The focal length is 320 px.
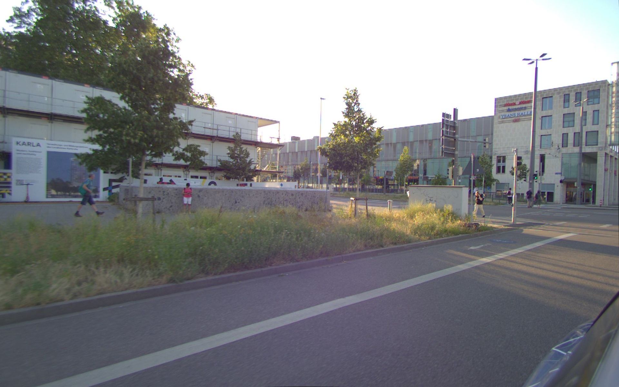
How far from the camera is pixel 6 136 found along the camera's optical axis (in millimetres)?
21763

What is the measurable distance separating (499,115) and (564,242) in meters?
68.3

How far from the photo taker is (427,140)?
78.6 m

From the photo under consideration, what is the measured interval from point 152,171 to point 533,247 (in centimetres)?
2739

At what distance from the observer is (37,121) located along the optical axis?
22.8 metres

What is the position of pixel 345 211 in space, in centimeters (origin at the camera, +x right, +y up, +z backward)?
(186, -98, -1487)

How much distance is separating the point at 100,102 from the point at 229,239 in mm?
5690

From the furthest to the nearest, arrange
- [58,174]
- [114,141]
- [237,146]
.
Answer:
1. [237,146]
2. [58,174]
3. [114,141]

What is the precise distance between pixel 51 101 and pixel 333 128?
21.2 metres

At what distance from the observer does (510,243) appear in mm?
9313

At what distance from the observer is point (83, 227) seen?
687 centimetres

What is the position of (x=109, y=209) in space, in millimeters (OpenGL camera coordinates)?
(-10051, -963, -16458)

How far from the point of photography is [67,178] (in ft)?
74.0

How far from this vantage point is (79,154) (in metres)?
7.37

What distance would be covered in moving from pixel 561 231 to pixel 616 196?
2760 inches

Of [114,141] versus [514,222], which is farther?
[514,222]

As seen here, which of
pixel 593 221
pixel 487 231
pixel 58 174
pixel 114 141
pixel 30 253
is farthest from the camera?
pixel 58 174

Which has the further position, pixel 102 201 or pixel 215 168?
pixel 215 168

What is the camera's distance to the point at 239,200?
18430 mm

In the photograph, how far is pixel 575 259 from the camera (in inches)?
282

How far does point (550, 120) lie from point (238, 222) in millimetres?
72599

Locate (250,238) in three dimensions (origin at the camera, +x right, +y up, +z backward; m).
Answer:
(-1.21, -1.02, -7.01)

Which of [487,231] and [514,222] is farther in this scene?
[514,222]
